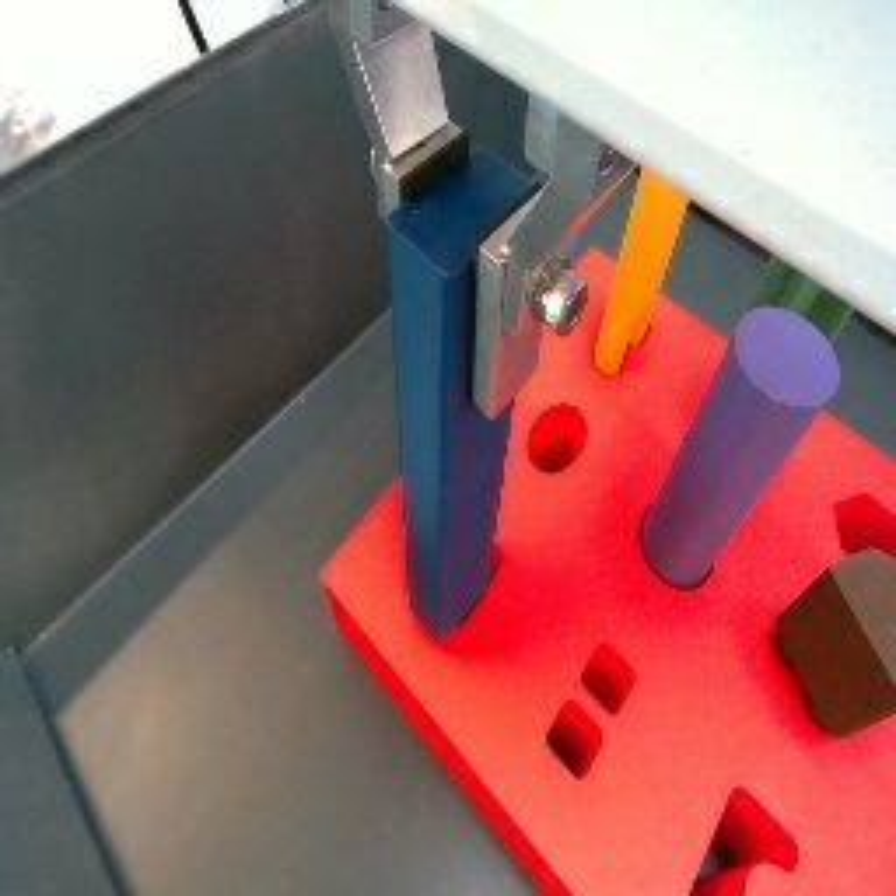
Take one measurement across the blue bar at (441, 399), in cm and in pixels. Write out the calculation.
True size ≈ 14.1 cm
Edge pixels: (420, 612), (466, 159)
Size in pixels = √((466 - 420)² + (612 - 159)²) = 455 px
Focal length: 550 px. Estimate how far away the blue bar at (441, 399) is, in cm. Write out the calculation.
Distance from the camera = focal length · true size / size in pixels = 550 · 14.1 / 455 = 17.0 cm
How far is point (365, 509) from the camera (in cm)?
32.0
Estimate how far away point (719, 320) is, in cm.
38.5
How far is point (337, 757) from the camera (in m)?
0.26
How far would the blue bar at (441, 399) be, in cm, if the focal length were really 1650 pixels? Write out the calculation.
Distance from the camera = focal length · true size / size in pixels = 1650 · 14.1 / 455 = 51.1 cm
